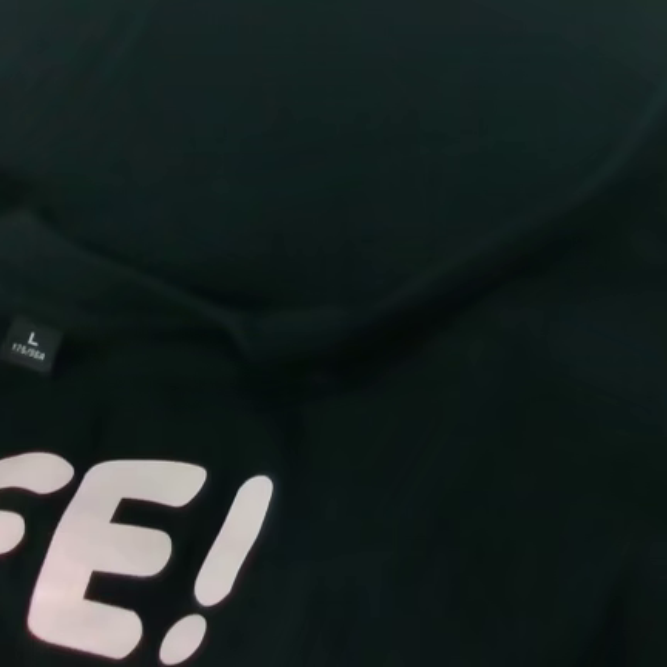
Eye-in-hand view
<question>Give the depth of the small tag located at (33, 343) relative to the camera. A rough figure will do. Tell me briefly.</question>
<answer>The depth is 12 inches.</answer>
